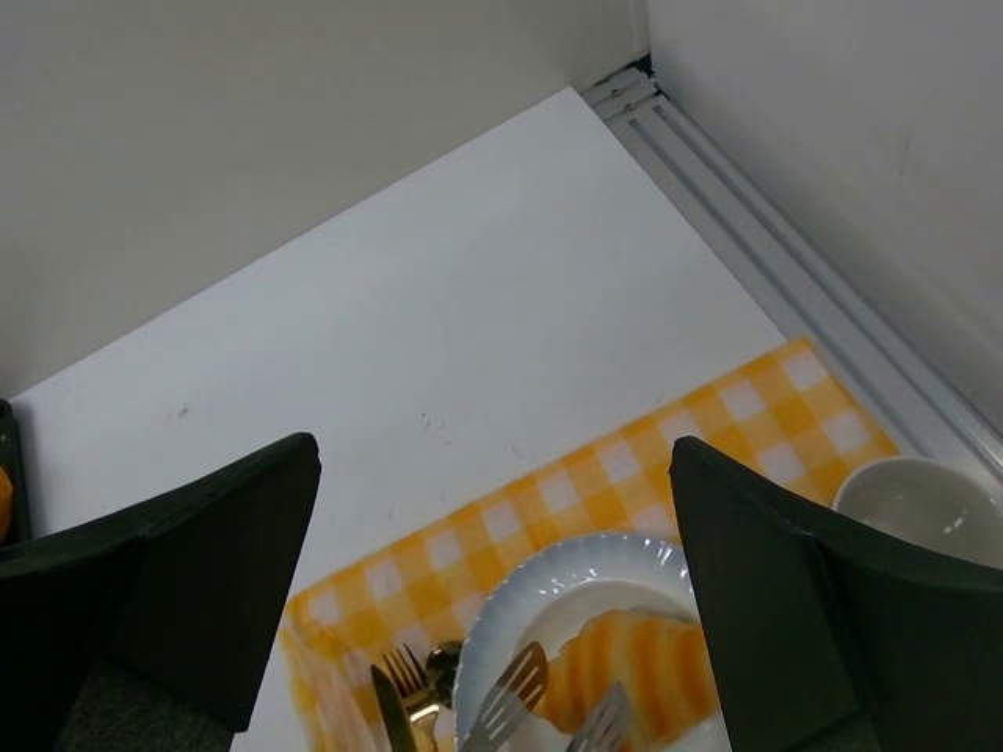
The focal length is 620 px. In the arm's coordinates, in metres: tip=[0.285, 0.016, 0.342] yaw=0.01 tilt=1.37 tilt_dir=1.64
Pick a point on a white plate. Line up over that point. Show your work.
White plate: pixel (580, 578)
Spot straight below the gripper: (647, 605)
Error right in the picture ≈ -0.042 m
Error up in the picture ≈ 0.017 m
Picture right, in the arm's axes = (cos(yaw), sin(yaw)) = (cos(0.01), sin(0.01)) = (1.000, 0.010)
Picture up, in the arm's axes = (-sin(yaw), cos(yaw)) = (-0.010, 1.000)
Move = error right * picture right + error up * picture up = -0.042 * (1.000, 0.010) + 0.017 * (-0.010, 1.000) = (-0.042, 0.017) m
New position = tip + move = (0.285, 0.016) + (-0.042, 0.017) = (0.243, 0.033) m
Length of the move = sqrt((-0.042)^2 + 0.017^2) = 0.045 m
Lined up to begin with (within 0.02 m)? 0.045 >= 0.02, so no
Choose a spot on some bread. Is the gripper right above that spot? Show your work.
Bread: pixel (655, 657)
Spot straight below the gripper: (647, 605)
Error right in the picture ≈ 0.007 m
Error up in the picture ≈ -0.034 m
Picture right, in the arm's axes = (cos(yaw), sin(yaw)) = (cos(0.01), sin(0.01)) = (1.000, 0.010)
Picture up, in the arm's axes = (-sin(yaw), cos(yaw)) = (-0.010, 1.000)
Move = error right * picture right + error up * picture up = 0.007 * (1.000, 0.010) + (-0.034) * (-0.010, 1.000) = (0.007, -0.034) m
New position = tip + move = (0.285, 0.016) + (0.007, -0.034) = (0.292, -0.018) m
Length of the move = sqrt(0.007^2 + (-0.034)^2) = 0.035 m
Lined up (within 0.02 m)? 0.035 >= 0.02, so no
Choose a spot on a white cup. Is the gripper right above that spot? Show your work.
White cup: pixel (914, 500)
Spot straight below the gripper: (647, 605)
Error right in the picture ≈ 0.163 m
Error up in the picture ≈ 0.047 m
Picture right, in the arm's axes = (cos(yaw), sin(yaw)) = (cos(0.01), sin(0.01)) = (1.000, 0.010)
Picture up, in the arm's axes = (-sin(yaw), cos(yaw)) = (-0.010, 1.000)
Move = error right * picture right + error up * picture up = 0.163 * (1.000, 0.010) + 0.047 * (-0.010, 1.000) = (0.163, 0.049) m
New position = tip + move = (0.285, 0.016) + (0.163, 0.049) = (0.448, 0.065) m
Length of the move = sqrt(0.163^2 + 0.049^2) = 0.170 m
Lined up (within 0.02 m)? 0.170 >= 0.02, so no
